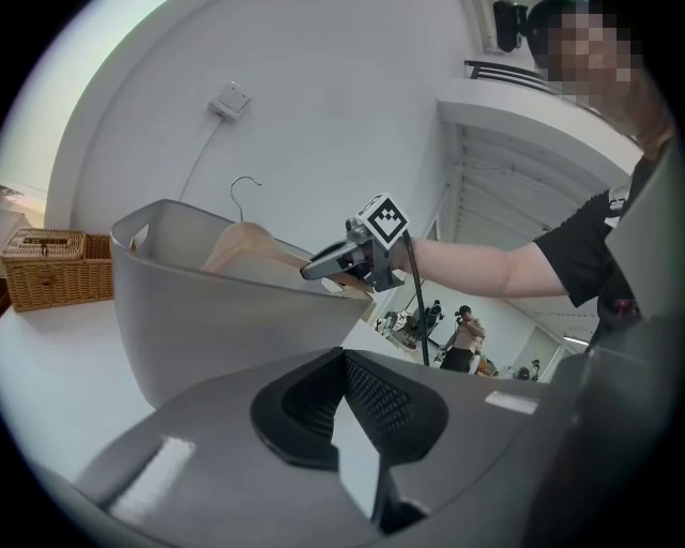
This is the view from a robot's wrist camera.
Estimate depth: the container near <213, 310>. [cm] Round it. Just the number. 12
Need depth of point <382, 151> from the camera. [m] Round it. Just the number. 0.69
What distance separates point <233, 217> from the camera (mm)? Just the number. 411
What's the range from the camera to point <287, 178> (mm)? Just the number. 464
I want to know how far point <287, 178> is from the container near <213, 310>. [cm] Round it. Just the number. 49
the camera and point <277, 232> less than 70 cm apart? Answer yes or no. Yes
